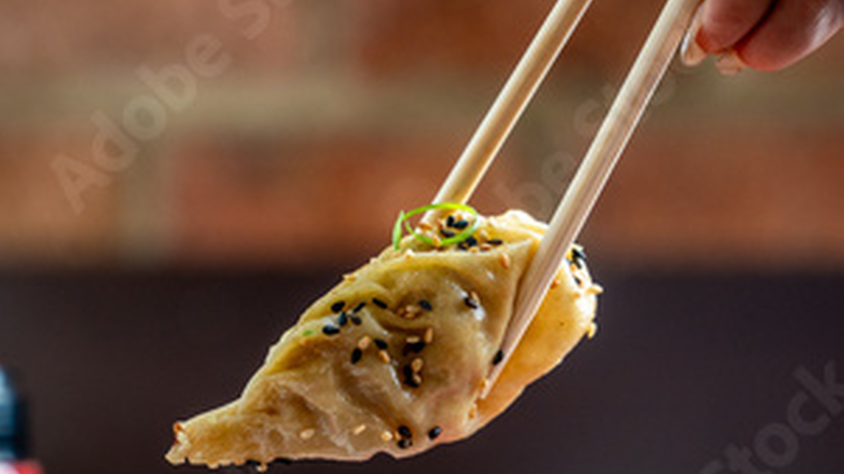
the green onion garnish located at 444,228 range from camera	67 cm
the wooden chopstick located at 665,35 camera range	64 cm
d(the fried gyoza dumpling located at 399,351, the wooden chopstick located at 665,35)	9 cm
